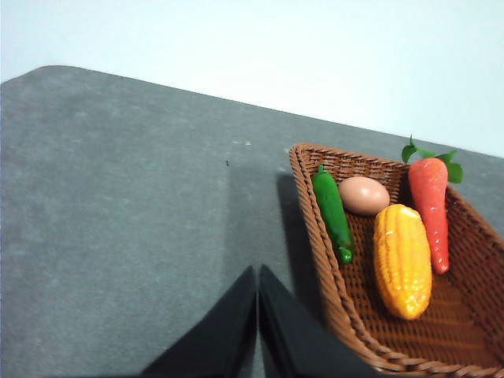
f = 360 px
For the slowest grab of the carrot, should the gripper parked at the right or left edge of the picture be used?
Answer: left
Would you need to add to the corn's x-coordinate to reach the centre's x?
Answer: no
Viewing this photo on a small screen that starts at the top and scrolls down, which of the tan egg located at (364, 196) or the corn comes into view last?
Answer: the corn
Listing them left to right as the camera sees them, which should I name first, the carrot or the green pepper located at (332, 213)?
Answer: the green pepper
